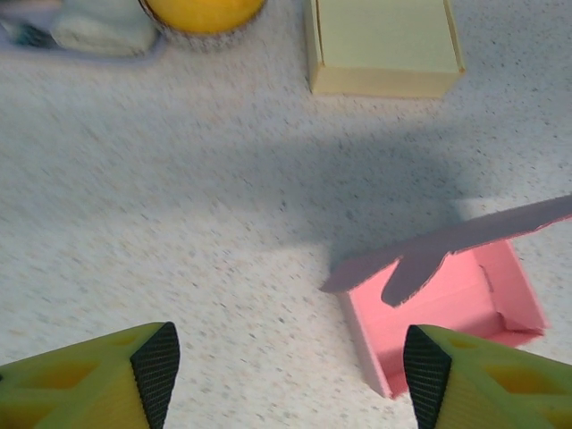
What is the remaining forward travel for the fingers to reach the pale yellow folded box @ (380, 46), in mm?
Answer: 311
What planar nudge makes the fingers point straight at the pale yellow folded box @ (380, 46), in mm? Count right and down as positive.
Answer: 85, -66
